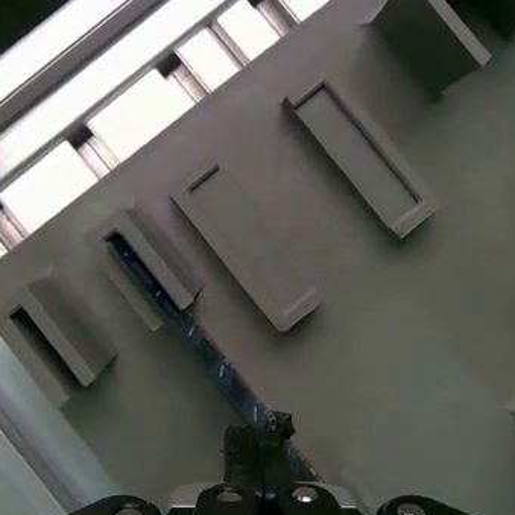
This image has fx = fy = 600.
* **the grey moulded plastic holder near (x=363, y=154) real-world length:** 54mm.
